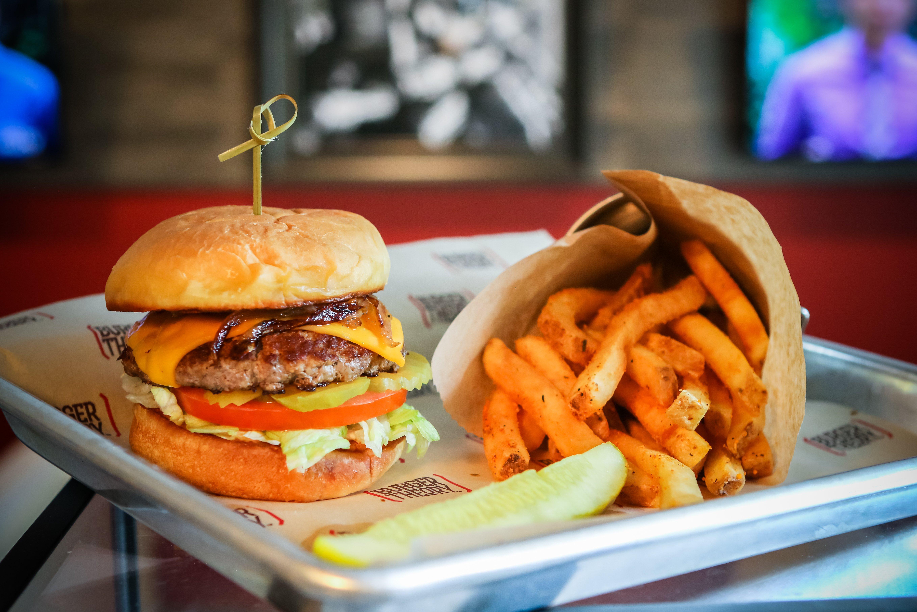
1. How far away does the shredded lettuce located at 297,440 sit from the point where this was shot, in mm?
About 358 mm
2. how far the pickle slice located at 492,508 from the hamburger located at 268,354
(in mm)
About 112 mm
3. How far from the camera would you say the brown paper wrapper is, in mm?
About 436 mm
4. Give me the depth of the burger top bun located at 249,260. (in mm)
About 351 mm
